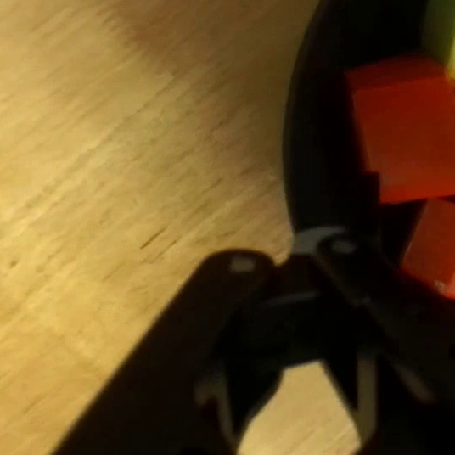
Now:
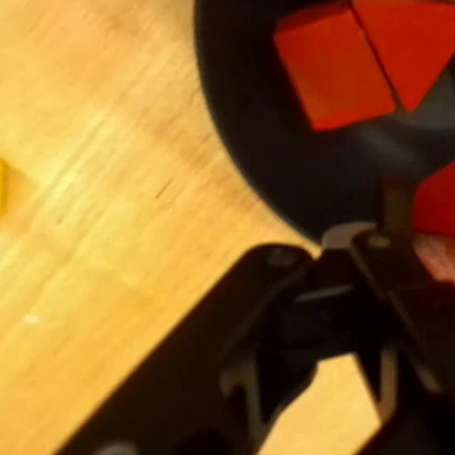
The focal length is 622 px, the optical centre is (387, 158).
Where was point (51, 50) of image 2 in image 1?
[55, 54]
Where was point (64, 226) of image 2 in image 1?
[18, 270]
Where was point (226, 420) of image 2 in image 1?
on the gripper
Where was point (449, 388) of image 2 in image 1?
on the gripper
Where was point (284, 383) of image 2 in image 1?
on the gripper
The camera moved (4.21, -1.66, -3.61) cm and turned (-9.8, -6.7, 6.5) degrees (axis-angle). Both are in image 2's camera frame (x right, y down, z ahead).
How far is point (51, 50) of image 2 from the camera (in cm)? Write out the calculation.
Match in image 1: (55, 54)
Lens distortion: small
Corrected for the turn = (55, 54) rotated by (9.8, 6.7, -6.5) degrees = (118, -16)
Disparity in x = 118 - 51 = 67 px
Pixels from centre = 118 - 387 = -269 px
Depth = (focal length * move right - pixels from centre * move ahead) / disparity = (622 * 4.21 - (-269) * (-3.61)) / 67 = (2618.62 - 971.09) / 67 = 1647.53 / 67 = 24.6 cm
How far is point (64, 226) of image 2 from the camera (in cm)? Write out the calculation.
Match in image 1: (18, 270)
Lens distortion: small
Corrected for the turn = (18, 270) rotated by (9.8, 6.7, -6.5) degrees = (124, 193)
Disparity in x = 124 - 64 = 60 px
Pixels from centre = 124 - 387 = -263 px
Depth = (focal length * move right - pixels from centre * move ahead) / disparity = (622 * 4.21 - (-263) * (-3.61)) / 60 = (2618.62 - 949.43) / 60 = 1669.19 / 60 = 27.8 cm
